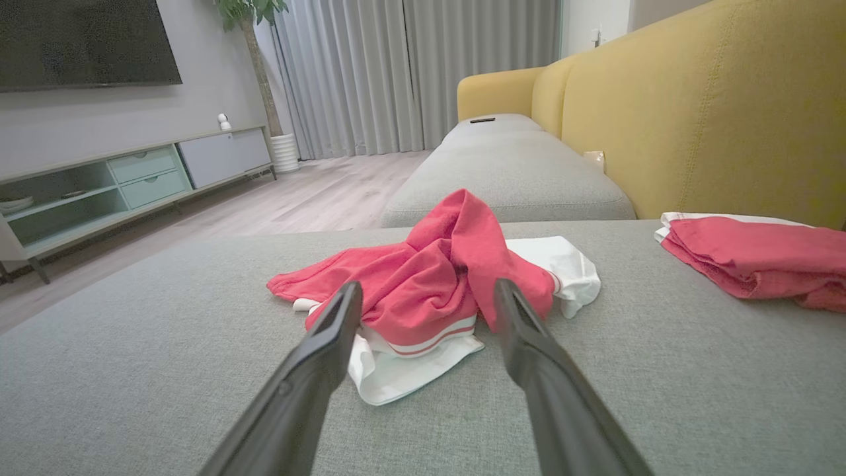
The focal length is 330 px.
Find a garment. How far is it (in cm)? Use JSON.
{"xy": [427, 276], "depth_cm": 23.2}
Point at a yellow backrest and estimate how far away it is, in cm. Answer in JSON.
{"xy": [706, 98], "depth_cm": 50.1}
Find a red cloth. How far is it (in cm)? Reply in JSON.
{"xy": [765, 260], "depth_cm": 24.7}
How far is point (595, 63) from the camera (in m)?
1.04
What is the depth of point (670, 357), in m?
0.22
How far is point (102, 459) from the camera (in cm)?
21.5
